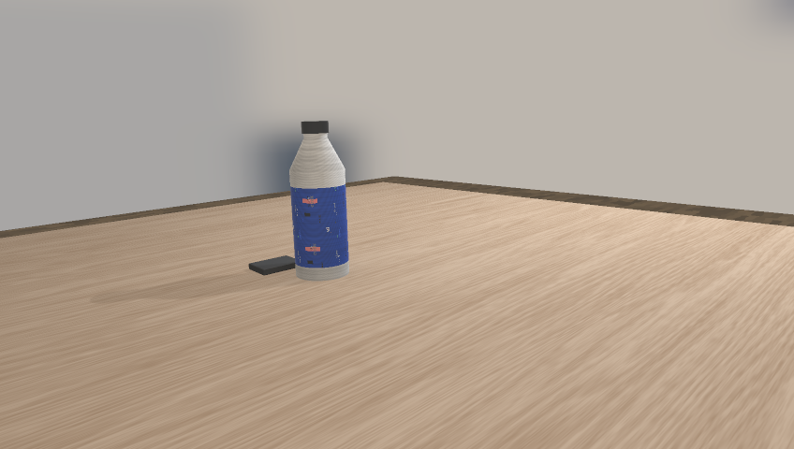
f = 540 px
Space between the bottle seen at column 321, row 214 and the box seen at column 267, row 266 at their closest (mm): 9mm
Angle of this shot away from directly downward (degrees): 78°
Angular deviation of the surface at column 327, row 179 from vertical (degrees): 0°
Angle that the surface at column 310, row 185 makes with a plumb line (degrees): 1°
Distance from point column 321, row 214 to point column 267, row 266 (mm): 106mm
